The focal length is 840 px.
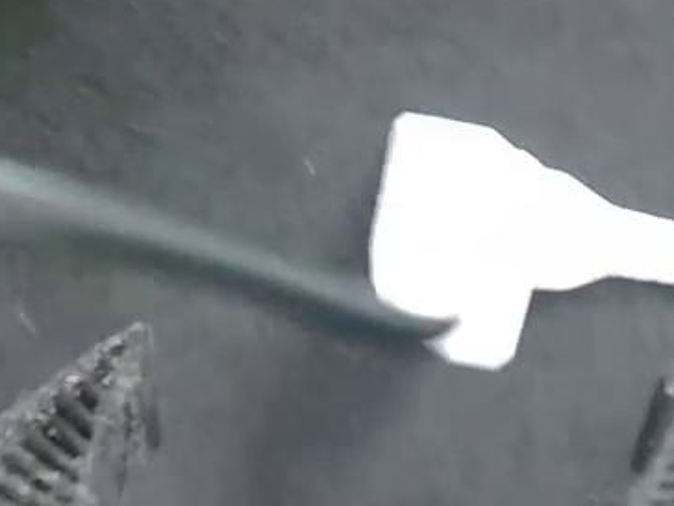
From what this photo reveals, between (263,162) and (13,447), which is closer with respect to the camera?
(13,447)

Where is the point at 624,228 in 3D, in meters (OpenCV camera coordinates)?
(0.056, -0.005, 0.174)

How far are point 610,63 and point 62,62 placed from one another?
0.353 ft

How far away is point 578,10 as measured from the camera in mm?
173

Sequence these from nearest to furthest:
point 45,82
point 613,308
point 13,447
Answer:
point 13,447 < point 45,82 < point 613,308

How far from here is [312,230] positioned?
16.6cm

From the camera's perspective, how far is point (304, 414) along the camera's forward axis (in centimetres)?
16.7

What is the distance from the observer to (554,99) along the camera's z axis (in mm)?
173

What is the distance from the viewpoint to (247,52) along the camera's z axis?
0.16 m

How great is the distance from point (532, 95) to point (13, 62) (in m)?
0.10

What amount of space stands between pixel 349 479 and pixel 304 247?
1.85 inches

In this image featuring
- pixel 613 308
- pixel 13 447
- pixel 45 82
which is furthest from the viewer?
pixel 613 308

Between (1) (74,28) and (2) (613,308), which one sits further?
(2) (613,308)

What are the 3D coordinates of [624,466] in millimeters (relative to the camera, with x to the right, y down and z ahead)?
(57, 43, 179)

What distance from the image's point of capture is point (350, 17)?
165 mm

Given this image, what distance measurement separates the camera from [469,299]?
0.16 m

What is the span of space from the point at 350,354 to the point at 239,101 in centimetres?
5.5

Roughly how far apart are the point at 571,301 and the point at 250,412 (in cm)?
6.8

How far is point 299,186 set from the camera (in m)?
0.17

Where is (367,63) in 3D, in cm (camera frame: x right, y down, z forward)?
(0.6, -3.7, 16.6)

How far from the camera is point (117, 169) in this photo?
159 millimetres

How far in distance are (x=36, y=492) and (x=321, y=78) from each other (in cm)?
10.0
